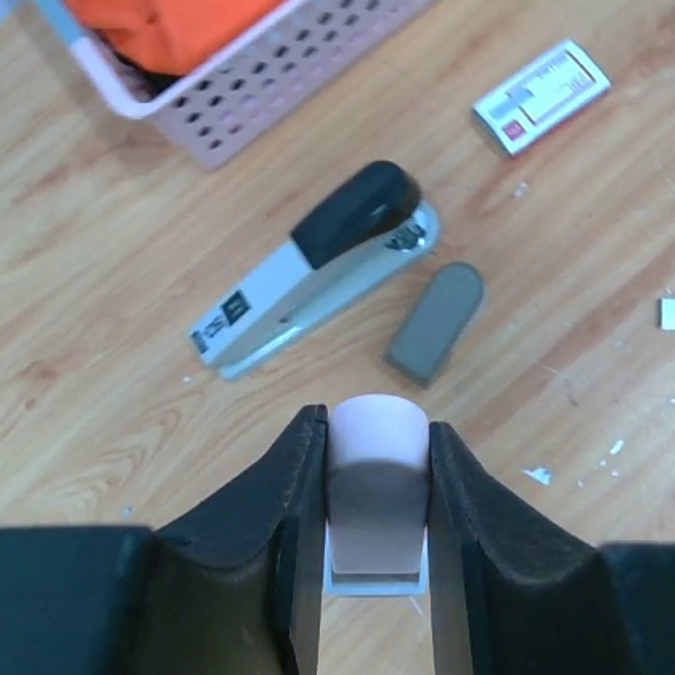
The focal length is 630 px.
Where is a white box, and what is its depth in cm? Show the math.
Pixel: (563, 81)
Opposite edges: (491, 131), (591, 61)
Size in the image = sqrt((591 - 491)**2 + (131 - 61)**2) = 122 px
Real size ~ 6.9 cm
Depth = focal length * real size / size in the image = 630 * 6.9 / 122 = 35.6 cm
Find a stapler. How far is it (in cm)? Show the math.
Pixel: (378, 225)
Opposite edges: (197, 347), (421, 193)
Size in the image = sqrt((421 - 197)**2 + (347 - 193)**2) = 272 px
Real size ~ 14.3 cm
Depth = focal length * real size / size in the image = 630 * 14.3 / 272 = 33.1 cm
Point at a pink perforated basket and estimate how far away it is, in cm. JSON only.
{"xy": [249, 85], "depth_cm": 34.6}
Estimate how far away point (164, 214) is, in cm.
39.4
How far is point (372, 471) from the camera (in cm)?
12.0
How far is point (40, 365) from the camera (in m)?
0.388
